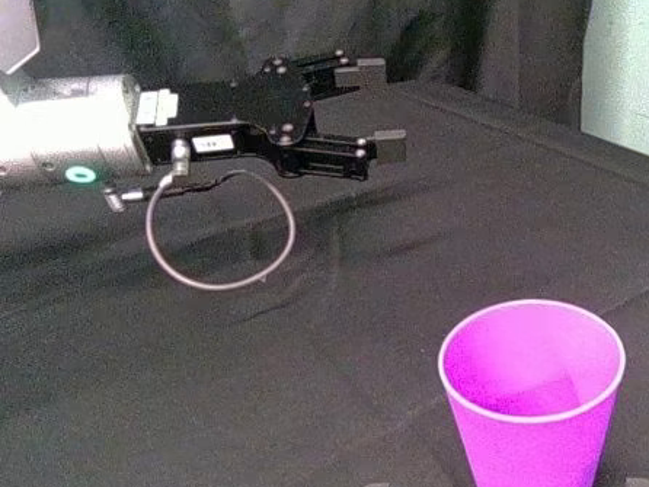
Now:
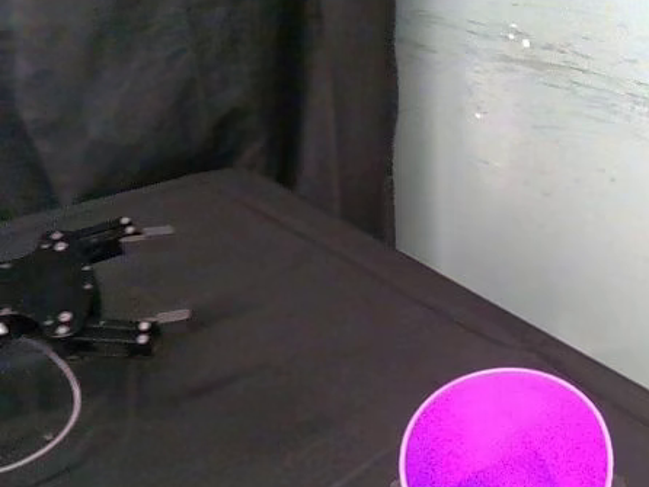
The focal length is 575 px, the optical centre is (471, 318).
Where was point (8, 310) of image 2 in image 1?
[235, 120]
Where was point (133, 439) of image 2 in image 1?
[338, 286]
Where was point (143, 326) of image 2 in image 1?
[360, 142]
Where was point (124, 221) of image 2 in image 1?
[340, 53]
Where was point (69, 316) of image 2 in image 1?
[291, 127]
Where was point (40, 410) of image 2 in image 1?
[254, 258]
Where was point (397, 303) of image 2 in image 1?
[604, 180]
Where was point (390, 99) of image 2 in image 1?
out of view
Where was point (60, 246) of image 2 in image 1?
[281, 70]
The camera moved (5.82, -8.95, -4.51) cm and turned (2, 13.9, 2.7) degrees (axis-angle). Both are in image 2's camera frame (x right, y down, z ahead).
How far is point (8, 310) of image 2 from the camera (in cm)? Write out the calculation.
In image 1: (235, 120)
Lens distortion: too large to triangulate
Depth by eye ≈ 33.1 cm
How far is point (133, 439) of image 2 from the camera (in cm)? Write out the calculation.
In image 1: (338, 286)
Lens distortion: small
Corrected for the turn = (338, 286) rotated by (-2, -13.9, -2.7) degrees = (178, 315)
Shift in y = 315 - 439 = -124 px
Pixels from centre = 315 - 318 = -3 px
Depth = (focal length · move down - pixels from centre · move ahead) / shift = (575 · (-8.95) - (-3) · (-4.51)) / (-124) = (-5146.25 - 13.53) / (-124) = -5159.78 / (-124) = 41.6 cm
